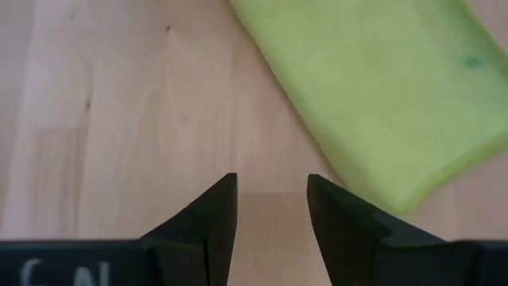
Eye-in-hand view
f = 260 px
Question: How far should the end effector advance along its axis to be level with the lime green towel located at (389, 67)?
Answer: Around 7.3 centimeters to go.

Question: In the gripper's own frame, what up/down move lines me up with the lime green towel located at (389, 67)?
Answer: Move the gripper 4.4 centimeters up.

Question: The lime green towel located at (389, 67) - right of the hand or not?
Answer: Yes.

